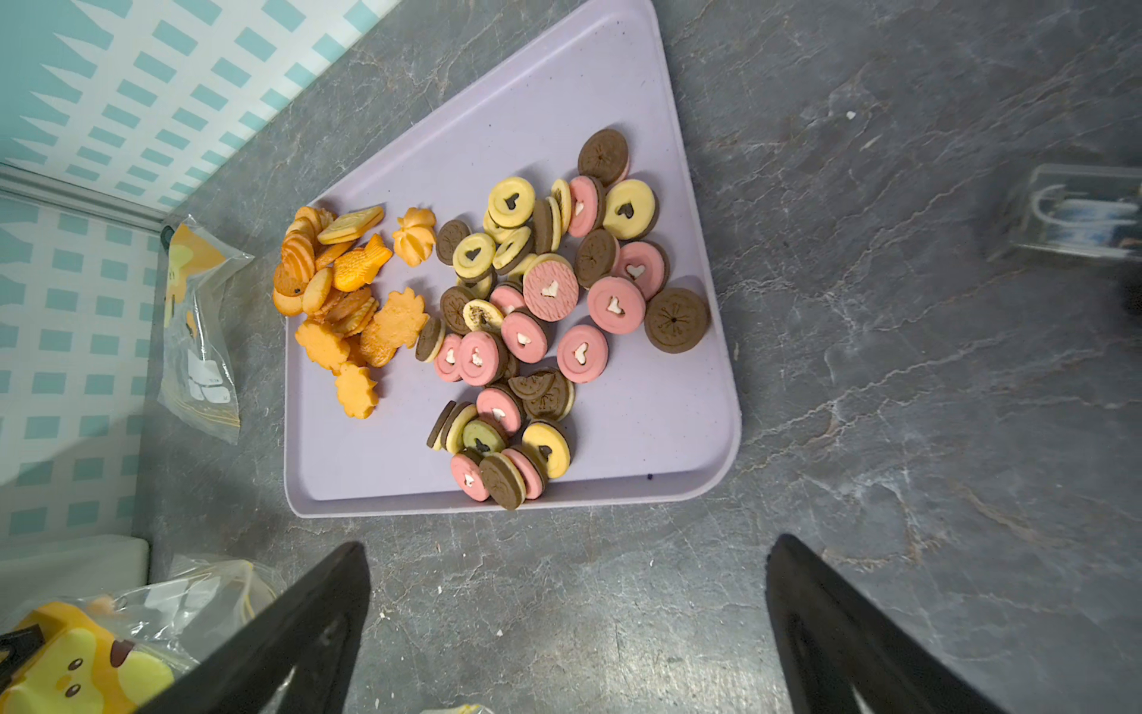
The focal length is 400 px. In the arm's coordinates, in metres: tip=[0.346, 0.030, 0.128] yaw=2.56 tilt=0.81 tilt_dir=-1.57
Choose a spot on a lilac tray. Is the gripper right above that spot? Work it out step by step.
Lilac tray: pixel (656, 417)
Spot straight below the gripper: (677, 504)
Error right in the image: about -0.013 m
Error up in the image: about 0.037 m
Image right, in the arm's axes = (cos(yaw), sin(yaw)) = (cos(2.56), sin(2.56)) = (-0.836, 0.549)
Image up, in the arm's axes = (-sin(yaw), cos(yaw)) = (-0.549, -0.836)
Move = error right * image right + error up * image up = -0.013 * (-0.836, 0.549) + 0.037 * (-0.549, -0.836) = (-0.009, -0.038) m
Goal = tip + move = (0.346, 0.030) + (-0.009, -0.038) = (0.337, -0.008) m
Length of the move = sqrt((-0.009)^2 + (-0.038)^2) = 0.039 m
Lined up (within 0.02 m)? 0.039 >= 0.02, so no
